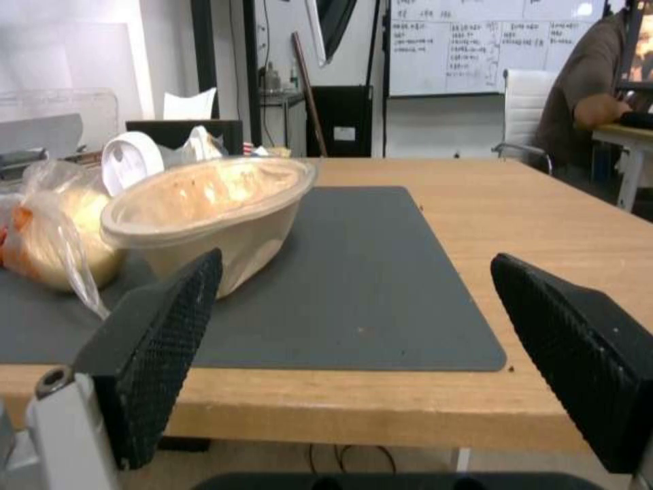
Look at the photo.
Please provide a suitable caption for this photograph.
A robotic gripper faces a wooden table bearing takeaway-style items in a cluttered workspace.
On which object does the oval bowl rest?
The oval bowl rests on the dark grey mat.
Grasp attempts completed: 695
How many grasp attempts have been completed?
A total of 695 grasp attempts have been completed.
Does the gap between the lens and the spot at pixel <305, 82> exceed 400 centimeters?
no
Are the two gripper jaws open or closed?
The two gripper jaws are open, with a wide gap between them.
Estimate, in the real 3D scene, the distance from the spot at pixel <288, 391> to the dark grey mat near <354, 285>. Use cm.
12.0 centimeters
